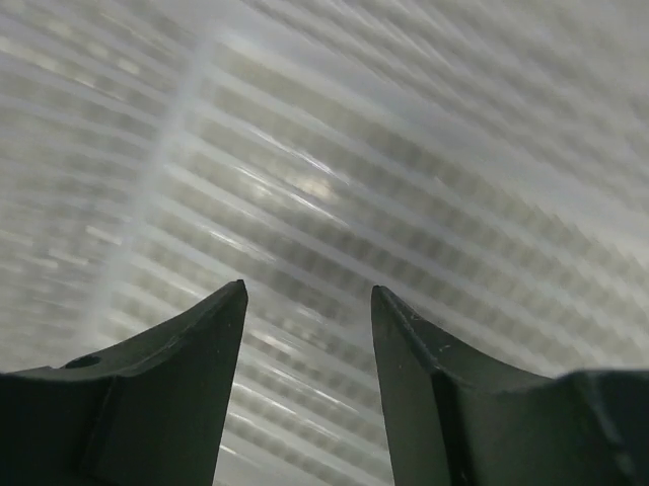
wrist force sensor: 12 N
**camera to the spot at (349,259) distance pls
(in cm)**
about 18.7 cm

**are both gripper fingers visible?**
Yes, one shows at the lower left and one at the lower right.

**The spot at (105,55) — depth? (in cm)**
about 18.2 cm

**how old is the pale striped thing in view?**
Can't tell its age from a photo.

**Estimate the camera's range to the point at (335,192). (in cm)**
about 18.3 cm

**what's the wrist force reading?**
The wrist force sensor reads 12 N.

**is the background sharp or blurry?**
It's blurry, with the pale stripes looking soft and smeared.

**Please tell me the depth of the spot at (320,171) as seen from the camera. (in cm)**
about 18.2 cm

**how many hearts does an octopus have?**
An octopus has three hearts.

